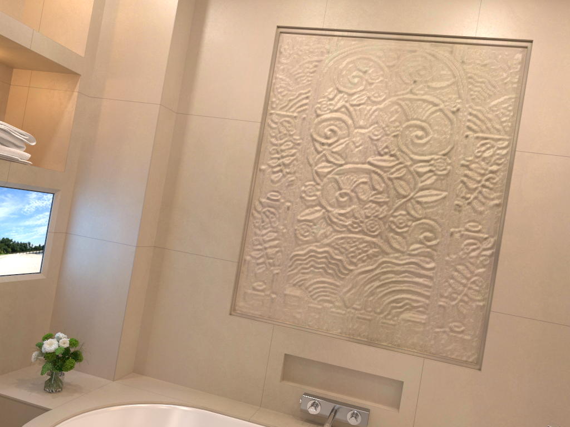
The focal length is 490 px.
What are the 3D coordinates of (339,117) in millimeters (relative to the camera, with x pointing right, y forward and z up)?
(237, 2159, 422)

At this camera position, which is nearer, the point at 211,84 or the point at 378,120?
the point at 378,120

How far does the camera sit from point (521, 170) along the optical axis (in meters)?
1.94

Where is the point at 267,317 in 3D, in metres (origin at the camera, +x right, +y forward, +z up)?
(-0.08, 2.19, -0.46)

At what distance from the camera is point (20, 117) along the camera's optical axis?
7.50ft

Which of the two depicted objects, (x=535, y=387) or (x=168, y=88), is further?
(x=168, y=88)

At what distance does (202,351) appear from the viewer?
7.33 ft

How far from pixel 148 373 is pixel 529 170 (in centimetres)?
187

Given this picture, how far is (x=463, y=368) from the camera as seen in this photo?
76.8 inches

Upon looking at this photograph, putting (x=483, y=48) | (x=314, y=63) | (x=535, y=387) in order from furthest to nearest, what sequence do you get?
1. (x=314, y=63)
2. (x=483, y=48)
3. (x=535, y=387)

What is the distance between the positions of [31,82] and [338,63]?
1415 millimetres

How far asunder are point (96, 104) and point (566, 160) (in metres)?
2.01

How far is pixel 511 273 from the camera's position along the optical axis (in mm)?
1927

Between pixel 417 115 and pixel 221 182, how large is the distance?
0.91 meters

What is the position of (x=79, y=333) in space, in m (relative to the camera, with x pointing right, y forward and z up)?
(-0.93, 2.23, -0.54)

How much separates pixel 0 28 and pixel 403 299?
6.08 feet

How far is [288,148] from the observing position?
87.1 inches

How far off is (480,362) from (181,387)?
129 centimetres

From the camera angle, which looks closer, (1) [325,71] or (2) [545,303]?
(2) [545,303]

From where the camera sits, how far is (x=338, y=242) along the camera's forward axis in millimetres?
2134

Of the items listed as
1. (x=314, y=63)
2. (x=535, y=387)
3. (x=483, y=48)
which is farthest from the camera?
(x=314, y=63)

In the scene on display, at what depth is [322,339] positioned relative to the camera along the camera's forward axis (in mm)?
2099

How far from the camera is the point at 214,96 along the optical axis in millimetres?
2291
